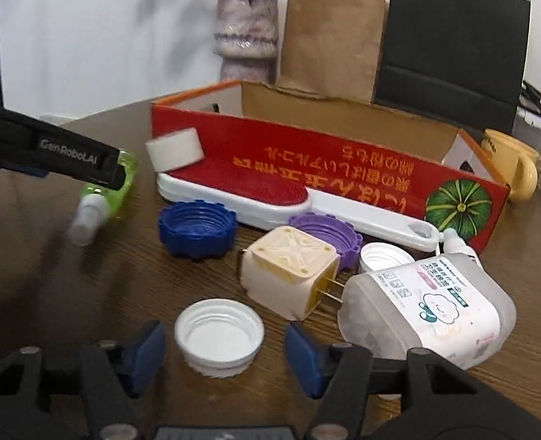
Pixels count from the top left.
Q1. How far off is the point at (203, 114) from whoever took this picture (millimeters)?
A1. 305

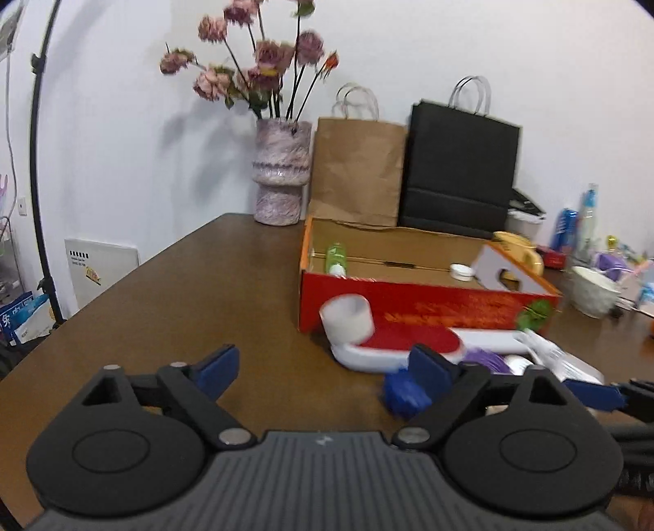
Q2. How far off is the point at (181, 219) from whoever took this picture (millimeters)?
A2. 819

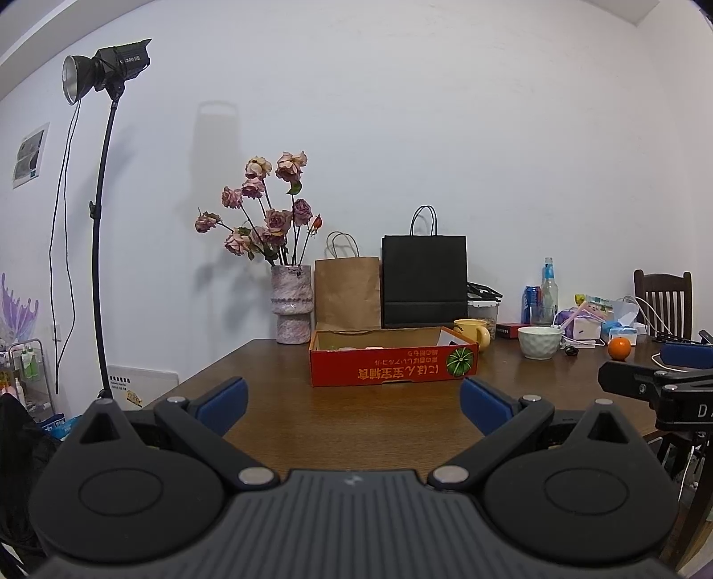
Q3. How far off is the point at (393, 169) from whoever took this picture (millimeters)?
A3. 1067

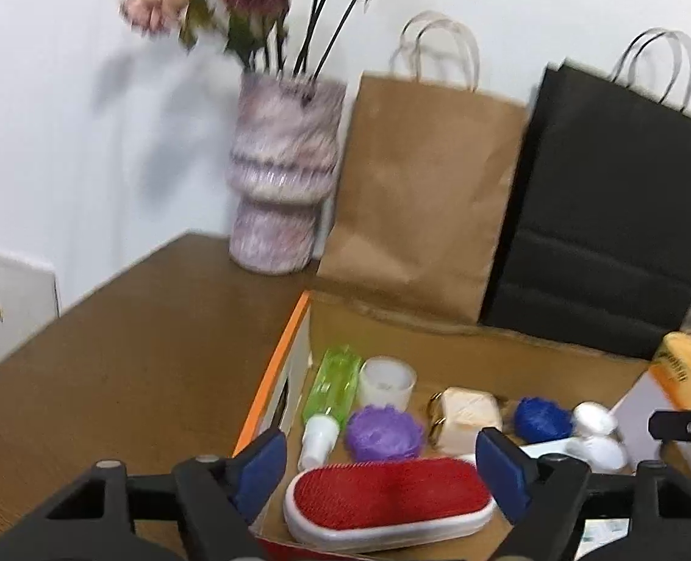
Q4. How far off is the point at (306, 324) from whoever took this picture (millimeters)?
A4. 358

